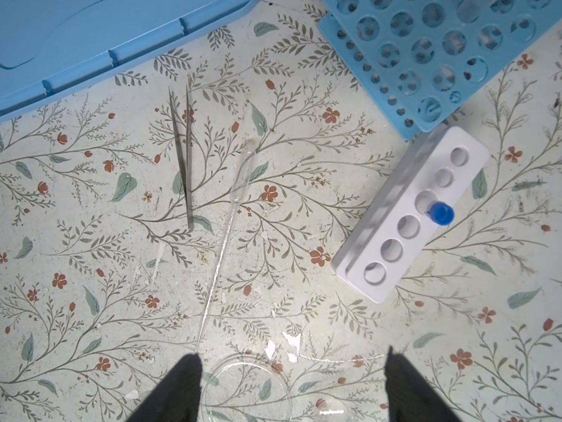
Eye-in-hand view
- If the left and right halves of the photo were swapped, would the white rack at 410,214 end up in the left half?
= yes
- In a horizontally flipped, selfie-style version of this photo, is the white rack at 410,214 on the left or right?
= left
